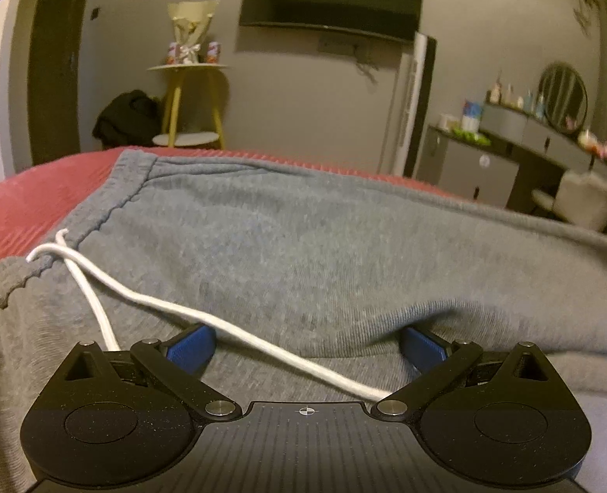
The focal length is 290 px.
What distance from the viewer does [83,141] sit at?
75.28 inches

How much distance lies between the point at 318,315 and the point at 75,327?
4.84 inches

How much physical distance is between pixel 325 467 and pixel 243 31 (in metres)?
1.895

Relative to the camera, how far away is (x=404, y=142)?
52.09 inches

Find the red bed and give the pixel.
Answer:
(28, 206)

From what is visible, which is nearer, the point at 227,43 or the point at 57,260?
the point at 57,260

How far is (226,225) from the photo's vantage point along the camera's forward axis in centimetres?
20.4

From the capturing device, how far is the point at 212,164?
0.288 meters

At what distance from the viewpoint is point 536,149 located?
101.2cm

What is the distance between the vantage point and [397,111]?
147.8 centimetres

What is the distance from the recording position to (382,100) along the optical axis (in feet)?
4.811

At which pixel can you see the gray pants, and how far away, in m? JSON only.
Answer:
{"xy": [305, 245], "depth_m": 0.195}

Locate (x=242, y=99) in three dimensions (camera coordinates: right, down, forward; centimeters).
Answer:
(-36.9, -88.6, 157.0)

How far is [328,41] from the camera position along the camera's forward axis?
1.337 metres

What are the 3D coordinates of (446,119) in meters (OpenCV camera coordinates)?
(0.739, -0.667, 1.291)

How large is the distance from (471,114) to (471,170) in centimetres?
40.8

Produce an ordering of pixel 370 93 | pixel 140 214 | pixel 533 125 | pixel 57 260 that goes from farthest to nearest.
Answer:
1. pixel 370 93
2. pixel 533 125
3. pixel 140 214
4. pixel 57 260

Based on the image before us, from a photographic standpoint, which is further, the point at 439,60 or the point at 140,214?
the point at 439,60

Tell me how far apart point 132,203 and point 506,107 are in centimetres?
152.0
